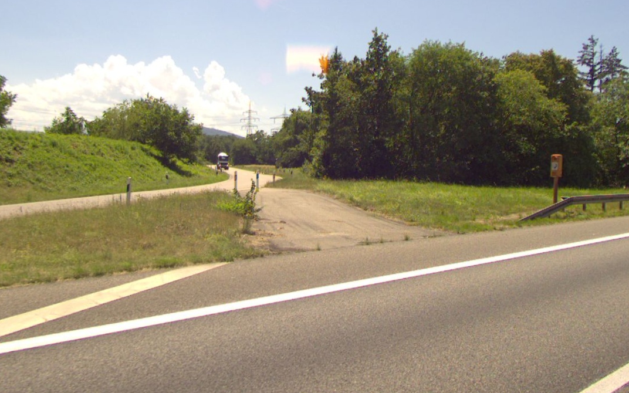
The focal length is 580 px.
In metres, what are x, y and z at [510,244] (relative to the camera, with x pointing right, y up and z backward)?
(4.12, -0.97, -12.81)

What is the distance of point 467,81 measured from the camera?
42.3 m

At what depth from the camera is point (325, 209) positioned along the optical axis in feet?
66.2

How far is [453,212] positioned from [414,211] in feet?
4.59

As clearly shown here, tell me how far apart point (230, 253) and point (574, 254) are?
6471mm

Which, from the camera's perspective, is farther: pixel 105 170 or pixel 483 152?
pixel 483 152

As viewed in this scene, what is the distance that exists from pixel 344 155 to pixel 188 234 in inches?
1221

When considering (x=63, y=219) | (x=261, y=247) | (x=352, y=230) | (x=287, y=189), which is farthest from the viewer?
(x=287, y=189)

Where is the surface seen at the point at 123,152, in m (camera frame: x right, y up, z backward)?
(-15.57, 3.46, -46.25)

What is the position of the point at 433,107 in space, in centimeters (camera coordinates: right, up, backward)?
(836, 615, -4214)

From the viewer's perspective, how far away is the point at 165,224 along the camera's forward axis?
45.4 feet

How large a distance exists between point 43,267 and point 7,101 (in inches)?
1473

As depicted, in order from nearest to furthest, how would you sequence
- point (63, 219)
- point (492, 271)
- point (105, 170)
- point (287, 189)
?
point (492, 271), point (63, 219), point (287, 189), point (105, 170)

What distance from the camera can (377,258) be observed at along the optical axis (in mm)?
10485

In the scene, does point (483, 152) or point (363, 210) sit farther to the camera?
point (483, 152)

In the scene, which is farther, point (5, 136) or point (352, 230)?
point (5, 136)

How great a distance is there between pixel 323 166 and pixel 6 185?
79.4ft

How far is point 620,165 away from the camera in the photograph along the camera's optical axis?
5006cm

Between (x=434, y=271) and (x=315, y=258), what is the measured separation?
2164mm

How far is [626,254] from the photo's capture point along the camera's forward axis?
1155 centimetres

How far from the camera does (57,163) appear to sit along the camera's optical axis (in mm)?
33171

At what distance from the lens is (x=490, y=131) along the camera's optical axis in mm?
41888

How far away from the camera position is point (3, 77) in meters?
39.9
